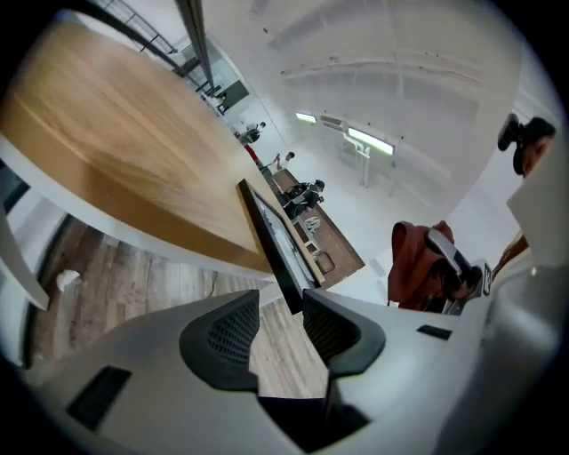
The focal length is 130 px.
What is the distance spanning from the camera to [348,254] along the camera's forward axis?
10.889 feet

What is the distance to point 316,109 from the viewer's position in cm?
404.9

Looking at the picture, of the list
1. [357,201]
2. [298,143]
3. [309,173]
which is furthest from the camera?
[298,143]

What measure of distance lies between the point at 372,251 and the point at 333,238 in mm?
1100

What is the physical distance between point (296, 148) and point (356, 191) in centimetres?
377.9

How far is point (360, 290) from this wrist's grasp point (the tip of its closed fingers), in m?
3.440

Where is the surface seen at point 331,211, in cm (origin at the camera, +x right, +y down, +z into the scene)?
(147.8, -43.4, 399.7)

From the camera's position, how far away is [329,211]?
403.6cm

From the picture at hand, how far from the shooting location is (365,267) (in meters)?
2.828

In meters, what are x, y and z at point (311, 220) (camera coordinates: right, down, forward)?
(0.857, -0.156, 3.996)

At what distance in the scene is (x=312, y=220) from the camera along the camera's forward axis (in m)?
3.982

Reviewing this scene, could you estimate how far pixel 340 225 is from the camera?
3.696m

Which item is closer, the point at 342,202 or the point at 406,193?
the point at 406,193

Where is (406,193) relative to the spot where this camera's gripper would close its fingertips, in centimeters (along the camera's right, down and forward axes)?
(312.8, -88.6, 255.1)

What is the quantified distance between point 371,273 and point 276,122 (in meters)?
6.839

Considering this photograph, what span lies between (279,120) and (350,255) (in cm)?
628.4

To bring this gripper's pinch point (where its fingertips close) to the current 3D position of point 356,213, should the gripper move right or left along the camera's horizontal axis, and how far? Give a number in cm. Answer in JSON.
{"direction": "right", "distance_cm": 211.4}

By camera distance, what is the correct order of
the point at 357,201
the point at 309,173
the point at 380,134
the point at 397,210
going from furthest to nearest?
the point at 309,173 > the point at 357,201 > the point at 397,210 > the point at 380,134

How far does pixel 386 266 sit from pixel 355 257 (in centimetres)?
80.4

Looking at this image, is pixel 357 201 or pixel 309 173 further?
pixel 309 173

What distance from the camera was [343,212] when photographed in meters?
3.791

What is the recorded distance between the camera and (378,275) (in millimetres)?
2602

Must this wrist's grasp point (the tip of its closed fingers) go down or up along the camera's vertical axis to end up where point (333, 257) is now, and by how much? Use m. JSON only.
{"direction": "down", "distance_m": 0.796}

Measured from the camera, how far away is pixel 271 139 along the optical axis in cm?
581.6

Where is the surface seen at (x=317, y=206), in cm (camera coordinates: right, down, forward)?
(113.2, -63.5, 429.1)

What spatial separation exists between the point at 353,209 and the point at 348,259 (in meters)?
1.490

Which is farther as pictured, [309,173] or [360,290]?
[309,173]
